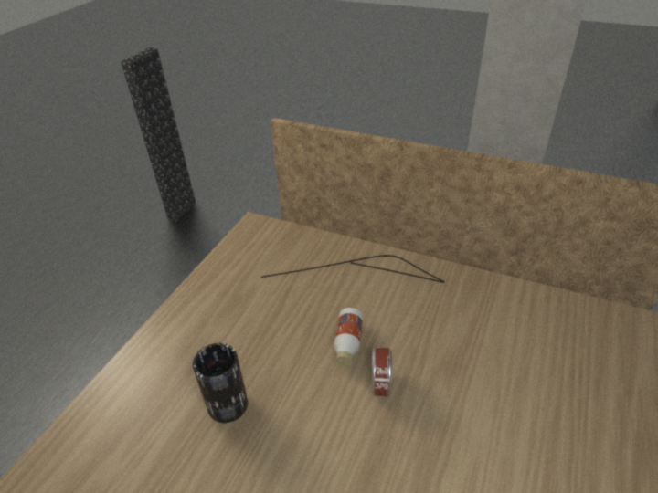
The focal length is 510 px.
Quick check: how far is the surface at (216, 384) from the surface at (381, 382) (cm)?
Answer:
27.9cm
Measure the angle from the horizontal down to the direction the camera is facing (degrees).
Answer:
40°
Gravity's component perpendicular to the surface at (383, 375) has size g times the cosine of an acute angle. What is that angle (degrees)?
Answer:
45°
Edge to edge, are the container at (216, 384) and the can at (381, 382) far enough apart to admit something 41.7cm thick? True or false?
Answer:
False
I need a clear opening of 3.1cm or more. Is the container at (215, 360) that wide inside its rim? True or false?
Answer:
True
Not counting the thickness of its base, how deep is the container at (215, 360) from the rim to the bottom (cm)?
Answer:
12.8cm
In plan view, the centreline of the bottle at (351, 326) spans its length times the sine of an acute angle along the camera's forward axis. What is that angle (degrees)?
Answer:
81°
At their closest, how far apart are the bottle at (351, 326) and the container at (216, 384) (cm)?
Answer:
17.5cm
